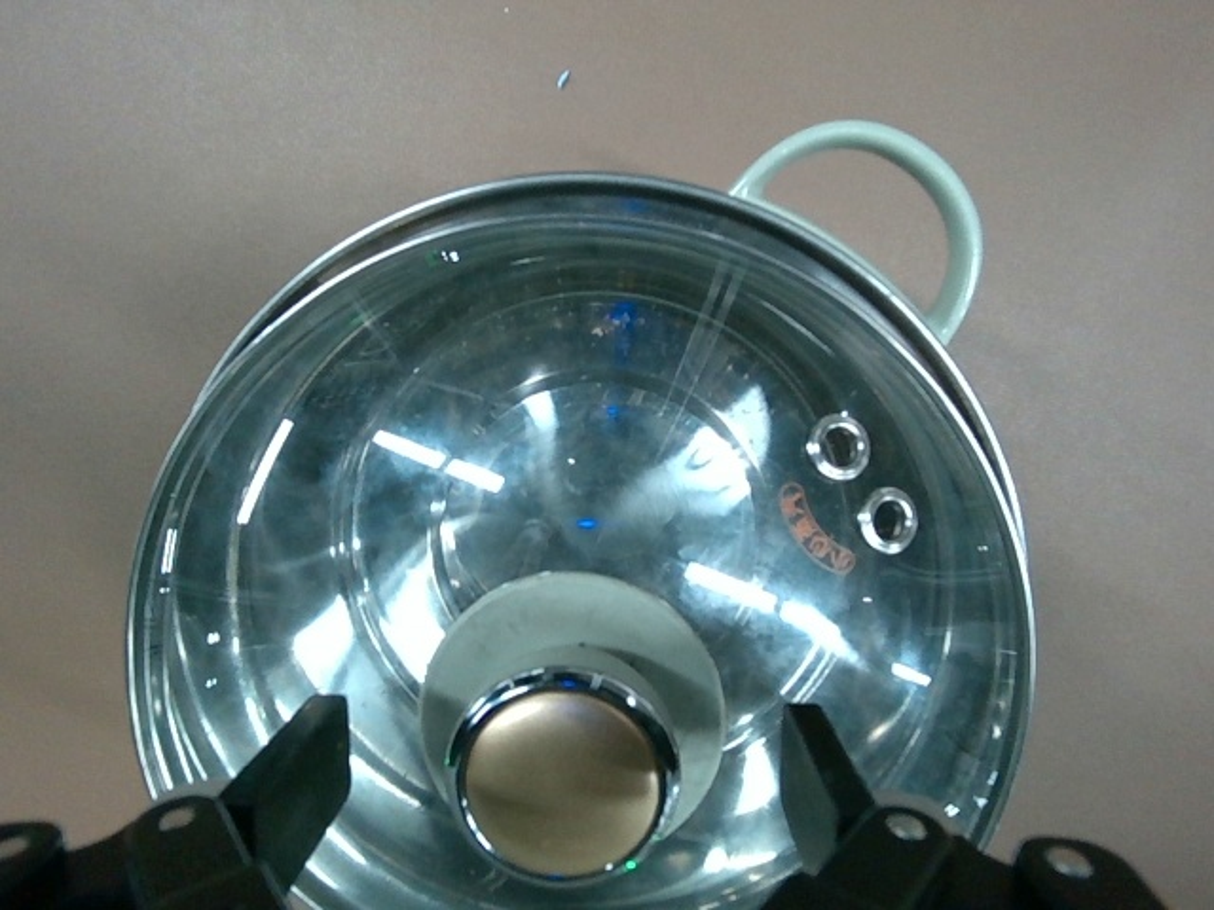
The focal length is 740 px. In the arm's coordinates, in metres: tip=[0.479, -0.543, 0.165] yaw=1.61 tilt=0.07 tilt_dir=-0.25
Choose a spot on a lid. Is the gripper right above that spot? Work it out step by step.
Lid: at (583, 380)
Going straight down, the gripper lands at: (566, 741)
Error right in the image: about -0.001 m
Error up in the image: about 0.076 m
Image right, in the arm's axes = (cos(yaw), sin(yaw)) = (cos(1.61), sin(1.61)) = (-0.039, 0.999)
Image up, in the arm's axes = (-sin(yaw), cos(yaw)) = (-0.999, -0.039)
Move = error right * image right + error up * image up = -0.001 * (-0.039, 0.999) + 0.076 * (-0.999, -0.039) = (-0.076, -0.004) m
New position = tip + move = (0.479, -0.543) + (-0.076, -0.004) = (0.403, -0.547) m
Length of the move = sqrt((-0.076)^2 + (-0.004)^2) = 0.076 m
Lined up (within 0.02 m)? 0.076 >= 0.02, so no
